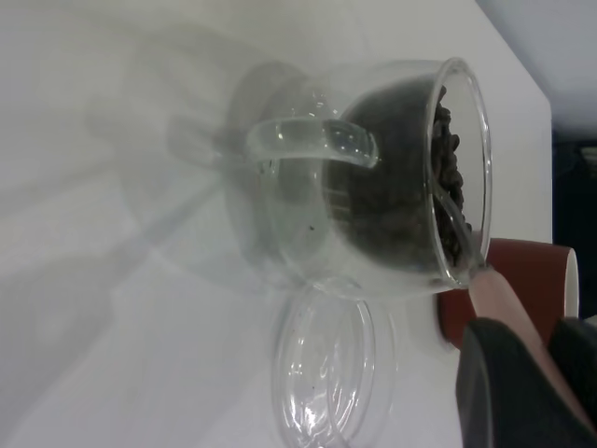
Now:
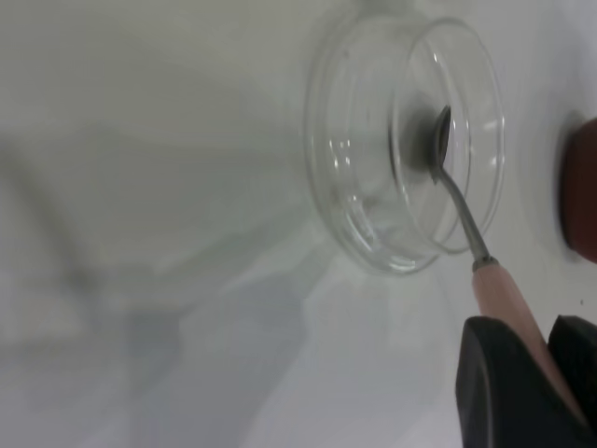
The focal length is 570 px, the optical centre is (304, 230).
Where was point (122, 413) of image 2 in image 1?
out of view
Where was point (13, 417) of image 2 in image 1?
out of view
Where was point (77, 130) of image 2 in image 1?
out of view
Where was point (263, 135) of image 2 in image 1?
[246, 416]
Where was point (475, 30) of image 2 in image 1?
hidden
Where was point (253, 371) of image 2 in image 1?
out of view
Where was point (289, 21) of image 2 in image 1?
[255, 329]
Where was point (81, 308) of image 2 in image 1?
out of view
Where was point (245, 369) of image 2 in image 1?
out of view
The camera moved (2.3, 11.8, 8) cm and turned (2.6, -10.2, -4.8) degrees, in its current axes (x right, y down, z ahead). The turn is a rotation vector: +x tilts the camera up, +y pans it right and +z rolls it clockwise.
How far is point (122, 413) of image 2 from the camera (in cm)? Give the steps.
Match in image 1: out of view, so can't triangulate
Depth by eye ≈ 13.2 cm
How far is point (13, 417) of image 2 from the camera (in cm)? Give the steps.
Match in image 1: out of view, so can't triangulate
Depth by eye ≈ 11.4 cm
